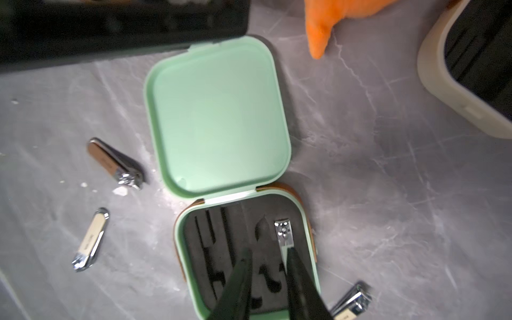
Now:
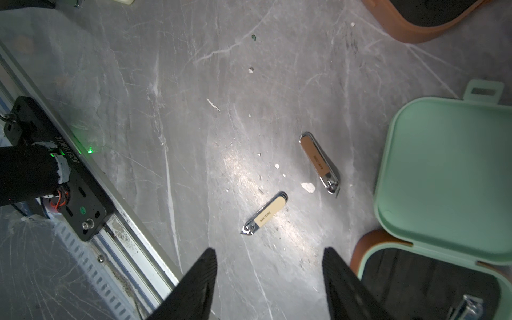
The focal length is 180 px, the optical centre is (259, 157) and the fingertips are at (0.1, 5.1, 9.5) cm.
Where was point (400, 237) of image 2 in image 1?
[196, 198]
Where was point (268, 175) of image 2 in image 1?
[80, 198]
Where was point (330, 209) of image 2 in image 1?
[149, 202]
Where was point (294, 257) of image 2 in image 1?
[144, 267]
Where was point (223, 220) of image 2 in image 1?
[63, 267]
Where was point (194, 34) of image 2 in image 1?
out of view
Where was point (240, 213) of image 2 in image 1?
[75, 250]
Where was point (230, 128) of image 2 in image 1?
[23, 169]
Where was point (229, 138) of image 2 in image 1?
[27, 179]
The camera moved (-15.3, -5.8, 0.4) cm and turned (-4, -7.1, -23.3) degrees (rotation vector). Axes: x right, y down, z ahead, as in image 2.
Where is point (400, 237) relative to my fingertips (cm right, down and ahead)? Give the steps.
In image 1: (196, 198)
Lens distortion: small
Without the rotation = (196, 198) rotated by (4, 7.1, 23.3) degrees = (212, 162)
Disparity in x = 212 − 400 = -188 px
Pixels from centre = 212 − 259 = -47 px
Depth = (focal length × move right − pixels from centre × move ahead) ÷ disparity = (180 × (-15.3) − (-47) × 0.4) ÷ (-188) = (-2754 − (-18.8)) ÷ (-188) = -2735.2 ÷ (-188) = 14.5 cm
Right of the camera ≈ 11.3 cm
Down from the camera ≈ 6.0 cm
Offset = (right, down, depth) − fingertips = (11.3, 6.0, 14.5) − (0.1, 5.1, 9.5) = (11.2, 0.9, 5.0) cm
Between the fingers? no
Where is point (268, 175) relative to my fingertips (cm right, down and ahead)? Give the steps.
In image 1: (80, 198)
Lens distortion: small
Without the rotation = (80, 198) rotated by (4, 7.1, 23.3) degrees = (120, 120)
Disparity in x = 120 − 268 = -148 px
Pixels from centre = 120 − 259 = -139 px
Depth = (focal length × move right − pixels from centre × move ahead) ÷ disparity = (180 × (-15.3) − (-139) × 0.4) ÷ (-148) = (-2754 − (-55.6)) ÷ (-148) = -2698.4 ÷ (-148) = 18.2 cm
Right of the camera = (x − centre x) × depth ÷ focal length = (268 − 259) × 18.2 ÷ 180 = 0.9 cm
Down from the camera = (y − centre y) × depth ÷ focal length = (175 − 157) × 18.2 ÷ 180 = 1.8 cm
Offset = (right, down, depth) − fingertips = (0.9, 1.8, 18.2) − (0.1, 5.1, 9.5) = (0.8, -3.3, 8.7) cm
Between the fingers? no
